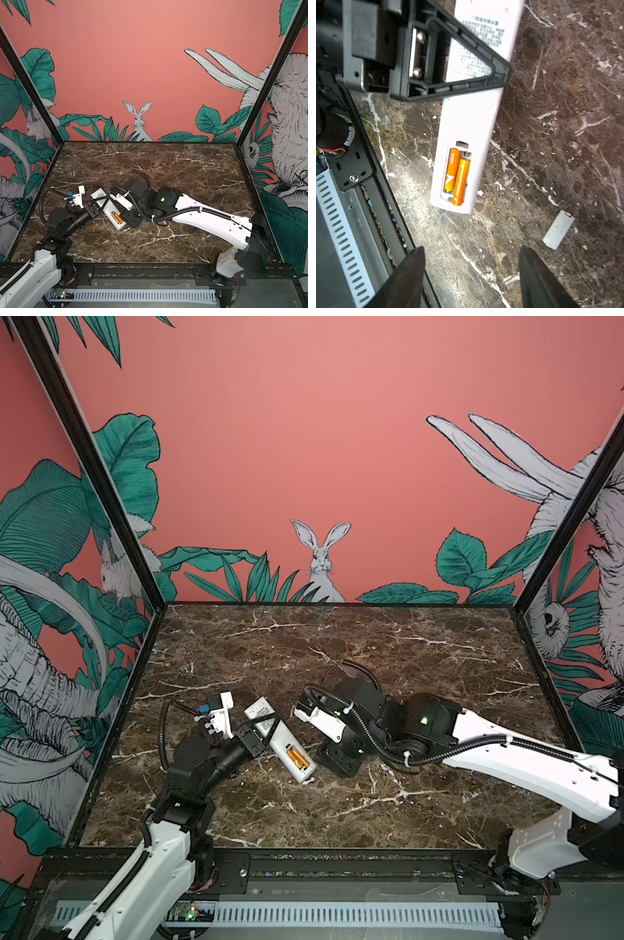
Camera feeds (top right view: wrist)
The sideways correction needed to align the end effector with the cover located at (x=559, y=229) is 0.150 meters to the right.
Counting only the direction the gripper points, the cover located at (x=559, y=229) is ahead of the jaw tips by 0.145 meters.
